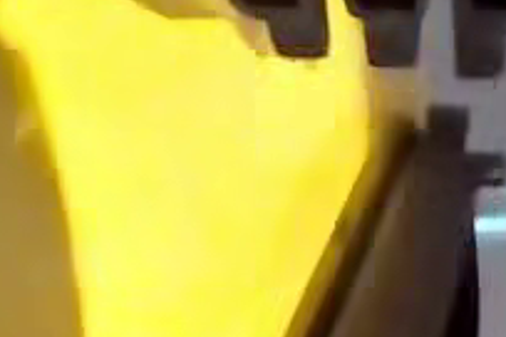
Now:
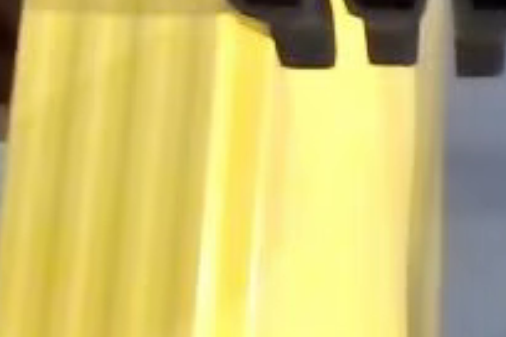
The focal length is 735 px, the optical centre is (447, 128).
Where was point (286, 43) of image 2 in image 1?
on the gripper
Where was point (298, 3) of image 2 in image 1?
on the gripper
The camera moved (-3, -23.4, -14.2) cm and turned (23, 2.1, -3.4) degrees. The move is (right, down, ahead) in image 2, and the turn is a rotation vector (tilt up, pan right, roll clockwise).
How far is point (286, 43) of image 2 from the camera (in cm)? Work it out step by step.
Same point in image 1: it moves with the camera, so can't triangulate
Estimated depth ≈ 12.6 cm
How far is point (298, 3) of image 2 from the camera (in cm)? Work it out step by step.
Same point in image 1: it moves with the camera, so can't triangulate
Estimated depth ≈ 10.5 cm
